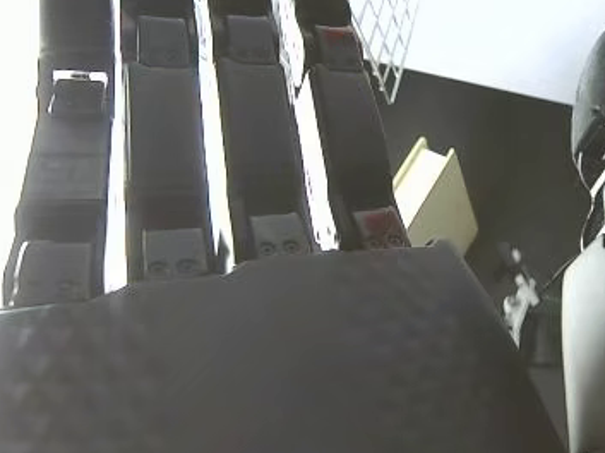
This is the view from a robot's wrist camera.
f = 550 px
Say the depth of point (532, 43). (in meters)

~0.440 meters

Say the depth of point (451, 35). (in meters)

~0.473 meters

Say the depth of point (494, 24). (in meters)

~0.432 meters

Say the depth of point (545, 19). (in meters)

~0.397 meters

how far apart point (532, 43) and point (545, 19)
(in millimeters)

~43 millimeters

